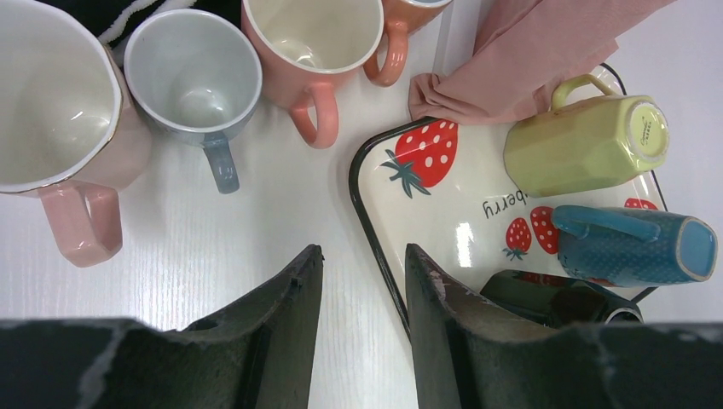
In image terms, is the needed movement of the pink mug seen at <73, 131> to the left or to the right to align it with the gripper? right
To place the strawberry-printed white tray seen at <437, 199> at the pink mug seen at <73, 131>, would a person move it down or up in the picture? up
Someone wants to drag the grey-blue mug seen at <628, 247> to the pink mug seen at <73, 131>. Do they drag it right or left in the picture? left
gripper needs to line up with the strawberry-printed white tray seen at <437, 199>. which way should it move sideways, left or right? right
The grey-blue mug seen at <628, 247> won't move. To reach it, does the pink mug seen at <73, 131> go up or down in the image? down
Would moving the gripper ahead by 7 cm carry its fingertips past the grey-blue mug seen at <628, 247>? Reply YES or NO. NO
